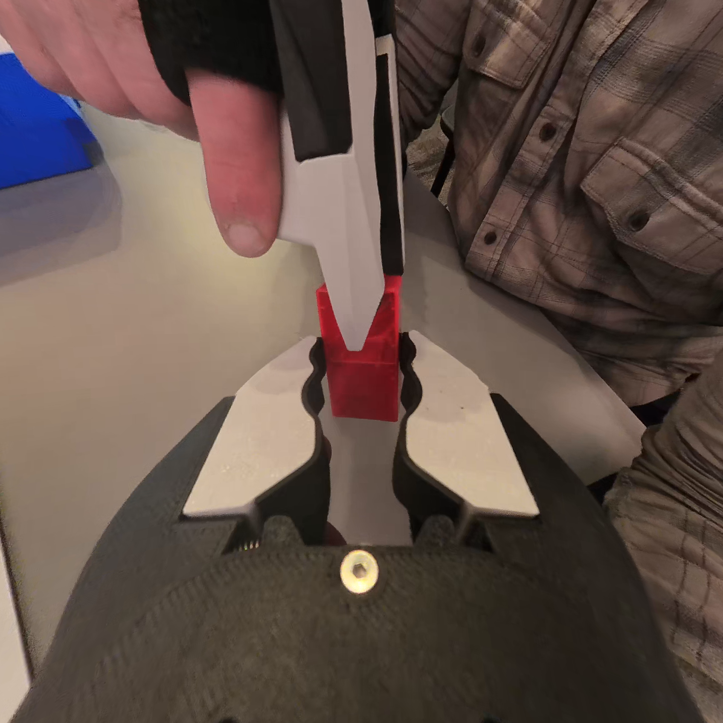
Input: How far away from the viewer does the grey bench at 137,332 sit?
Output: 27.2 cm
Input: Which is farther out, the spot at pixel 250,189 or the spot at pixel 165,180?
Output: The spot at pixel 165,180
Input: How far does the spot at pixel 417,377 lie from the point of view of this shot?
Output: 9.8 cm
Input: The spot at pixel 252,472 closer than the spot at pixel 374,449?
Output: Yes
Input: Can you tell how far the spot at pixel 654,200 is from the camera?
Output: 20.9 cm
Input: Taking depth into account, what's the distance between the spot at pixel 417,377 and the grey bench at 137,332?
Output: 28.2 cm
